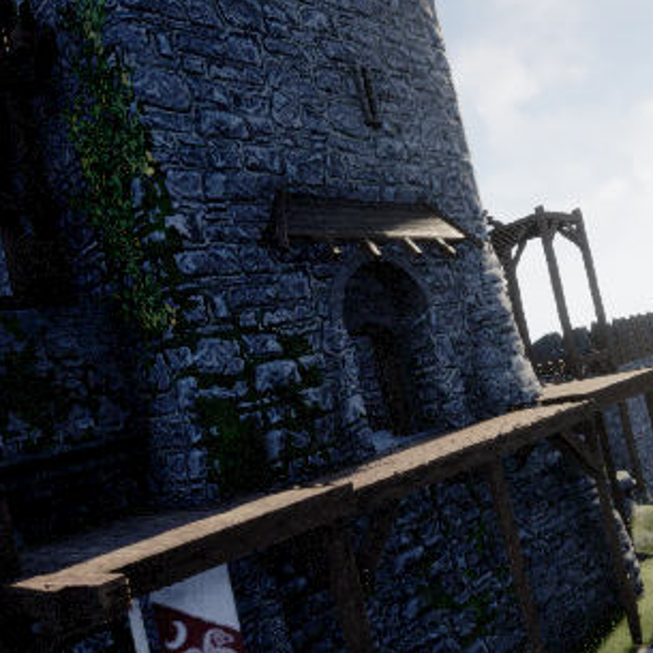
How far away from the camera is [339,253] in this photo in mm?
13857

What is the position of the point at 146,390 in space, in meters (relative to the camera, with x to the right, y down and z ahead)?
(-3.23, 1.22, 13.52)

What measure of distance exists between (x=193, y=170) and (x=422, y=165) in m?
6.64

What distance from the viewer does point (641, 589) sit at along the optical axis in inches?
676

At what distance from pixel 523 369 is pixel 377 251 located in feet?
19.9

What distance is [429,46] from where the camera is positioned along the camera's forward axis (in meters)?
18.9

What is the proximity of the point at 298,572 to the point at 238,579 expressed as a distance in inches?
54.0

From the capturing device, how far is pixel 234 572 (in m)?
11.2

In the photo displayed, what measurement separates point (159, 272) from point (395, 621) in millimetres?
7801

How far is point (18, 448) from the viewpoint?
12339 millimetres

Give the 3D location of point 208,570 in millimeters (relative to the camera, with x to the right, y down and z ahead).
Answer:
(-1424, 3102, 8965)

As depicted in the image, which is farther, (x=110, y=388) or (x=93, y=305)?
(x=93, y=305)

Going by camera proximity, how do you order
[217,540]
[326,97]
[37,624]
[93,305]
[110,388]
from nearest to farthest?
[217,540] → [37,624] → [110,388] → [93,305] → [326,97]

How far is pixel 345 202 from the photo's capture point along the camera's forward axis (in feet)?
50.6

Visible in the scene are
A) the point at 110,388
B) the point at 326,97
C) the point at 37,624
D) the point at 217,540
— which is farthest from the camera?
the point at 326,97

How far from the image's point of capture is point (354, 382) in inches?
564

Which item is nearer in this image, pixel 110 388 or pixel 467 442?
pixel 467 442

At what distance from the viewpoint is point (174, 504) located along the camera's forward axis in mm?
13106

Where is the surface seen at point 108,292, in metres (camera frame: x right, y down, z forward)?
(-4.13, -0.64, 14.39)

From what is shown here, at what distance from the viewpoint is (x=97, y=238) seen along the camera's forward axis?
14.5 metres

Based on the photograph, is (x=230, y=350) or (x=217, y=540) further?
(x=230, y=350)

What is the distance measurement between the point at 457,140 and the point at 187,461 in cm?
1143

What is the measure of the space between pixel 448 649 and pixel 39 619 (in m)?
7.36
